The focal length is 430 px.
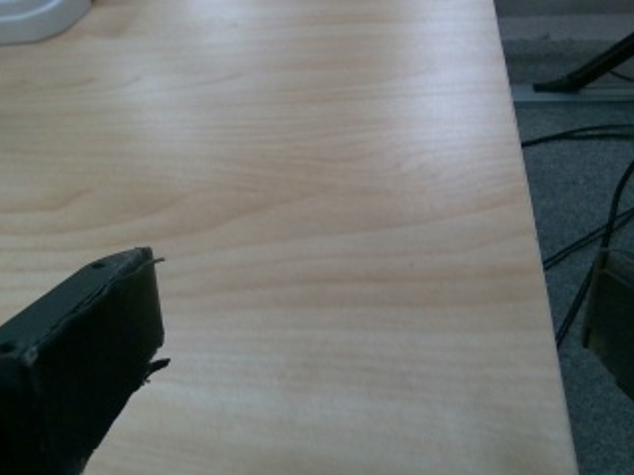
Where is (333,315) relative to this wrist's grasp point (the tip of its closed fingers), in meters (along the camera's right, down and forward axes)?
(-0.008, 0.021, 0.037)

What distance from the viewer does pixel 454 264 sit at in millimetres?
155

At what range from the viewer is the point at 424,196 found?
0.177 m

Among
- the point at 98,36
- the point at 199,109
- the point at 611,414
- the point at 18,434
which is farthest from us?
the point at 611,414

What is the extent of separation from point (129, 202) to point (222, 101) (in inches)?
3.12

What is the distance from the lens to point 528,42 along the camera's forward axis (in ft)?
4.454

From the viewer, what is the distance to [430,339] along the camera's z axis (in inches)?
5.45

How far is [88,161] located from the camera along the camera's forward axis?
0.224 meters

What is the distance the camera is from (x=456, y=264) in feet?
0.506

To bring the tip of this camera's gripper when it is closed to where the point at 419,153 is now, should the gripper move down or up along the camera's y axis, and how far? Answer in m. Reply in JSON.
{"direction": "up", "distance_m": 0.045}

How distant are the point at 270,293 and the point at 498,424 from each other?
8.5 centimetres

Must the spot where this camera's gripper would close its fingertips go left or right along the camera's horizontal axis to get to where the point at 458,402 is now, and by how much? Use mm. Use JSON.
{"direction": "right", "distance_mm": 28}

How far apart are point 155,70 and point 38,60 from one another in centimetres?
9.8

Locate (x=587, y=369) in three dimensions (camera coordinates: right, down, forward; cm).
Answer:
(48.5, 23.6, 74.6)

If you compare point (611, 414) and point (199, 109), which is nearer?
point (199, 109)

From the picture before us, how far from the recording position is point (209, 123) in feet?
0.755

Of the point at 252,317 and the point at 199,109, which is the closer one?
the point at 252,317

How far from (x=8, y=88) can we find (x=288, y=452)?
0.295 metres

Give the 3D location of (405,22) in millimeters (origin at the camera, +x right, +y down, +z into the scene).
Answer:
(56, -136, 268)

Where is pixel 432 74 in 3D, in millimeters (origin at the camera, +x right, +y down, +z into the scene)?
(63, -89, 230)

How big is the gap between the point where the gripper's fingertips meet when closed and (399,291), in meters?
0.044

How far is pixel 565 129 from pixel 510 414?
1185mm

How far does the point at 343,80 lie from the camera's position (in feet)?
0.781

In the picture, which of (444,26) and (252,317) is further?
(444,26)

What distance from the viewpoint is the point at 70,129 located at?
0.803ft

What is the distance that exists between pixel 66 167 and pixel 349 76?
6.15 inches

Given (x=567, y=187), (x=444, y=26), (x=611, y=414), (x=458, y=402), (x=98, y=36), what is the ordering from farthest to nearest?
1. (x=567, y=187)
2. (x=611, y=414)
3. (x=98, y=36)
4. (x=444, y=26)
5. (x=458, y=402)
